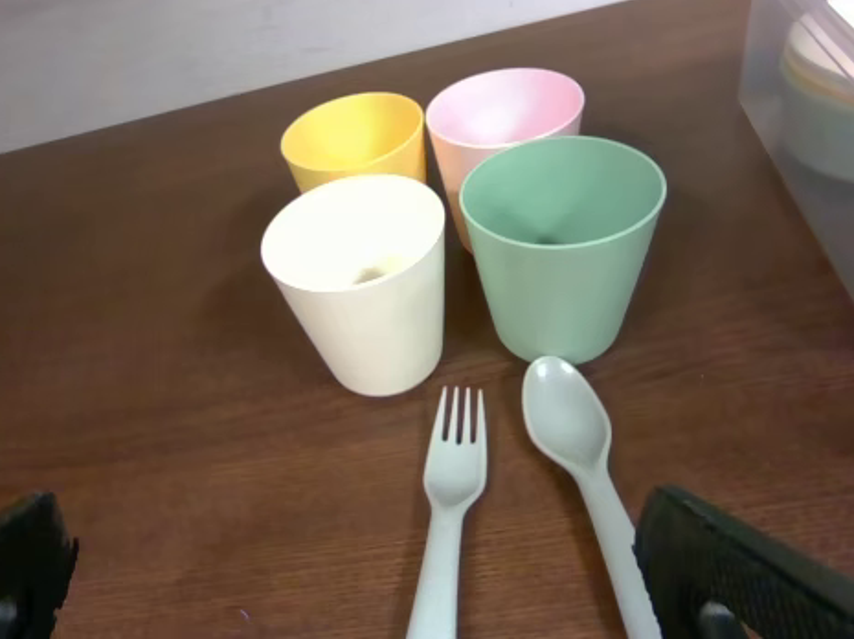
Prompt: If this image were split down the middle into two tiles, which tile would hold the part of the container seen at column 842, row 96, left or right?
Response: Right.

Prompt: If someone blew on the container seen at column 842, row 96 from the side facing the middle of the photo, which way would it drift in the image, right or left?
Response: Right.

